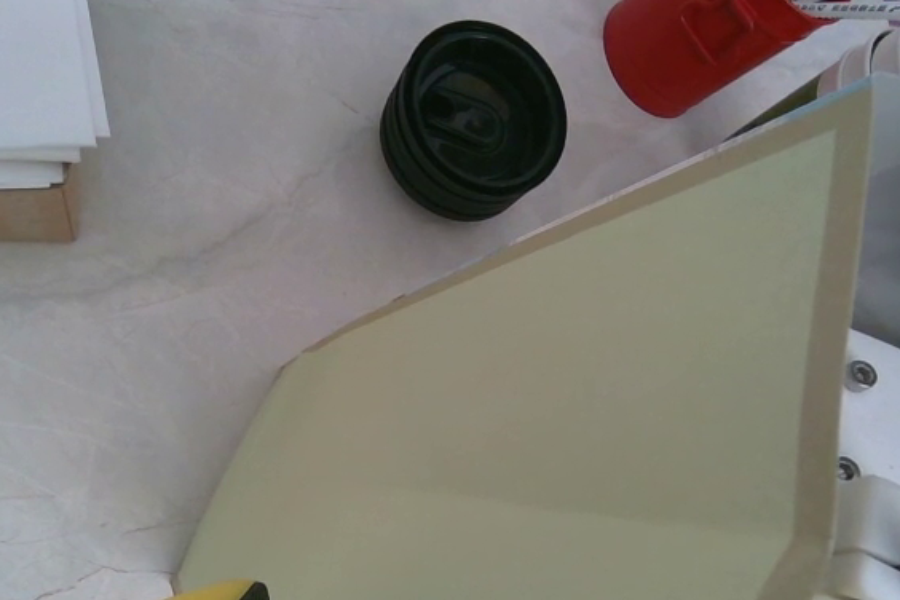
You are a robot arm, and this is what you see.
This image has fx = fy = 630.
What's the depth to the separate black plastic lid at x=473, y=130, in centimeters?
32.6
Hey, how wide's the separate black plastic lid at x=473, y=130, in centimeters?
9.6
